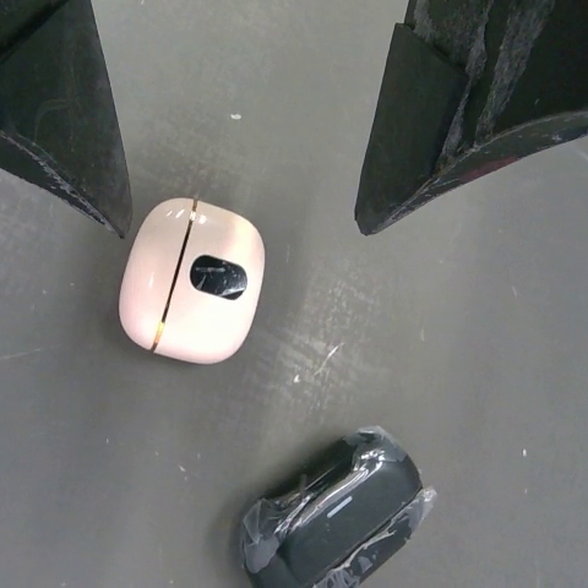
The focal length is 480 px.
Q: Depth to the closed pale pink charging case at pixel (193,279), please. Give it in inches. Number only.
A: 6.0
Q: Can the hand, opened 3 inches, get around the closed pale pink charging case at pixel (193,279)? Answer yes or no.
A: yes
